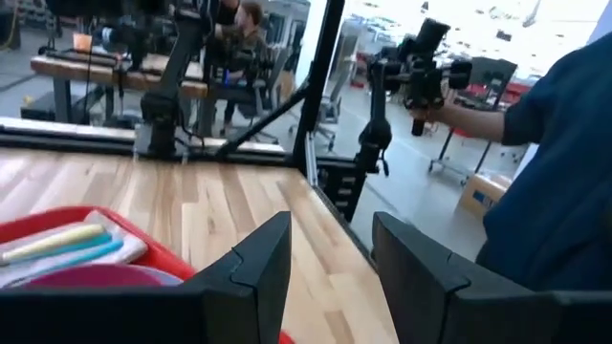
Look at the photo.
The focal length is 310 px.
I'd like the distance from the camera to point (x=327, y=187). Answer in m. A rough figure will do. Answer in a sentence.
It's roughly 1.0 m from the lens.

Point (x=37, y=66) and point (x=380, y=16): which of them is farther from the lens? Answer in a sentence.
Point (x=380, y=16) is farther.

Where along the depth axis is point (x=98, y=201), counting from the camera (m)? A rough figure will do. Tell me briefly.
Approximately 0.6 m.

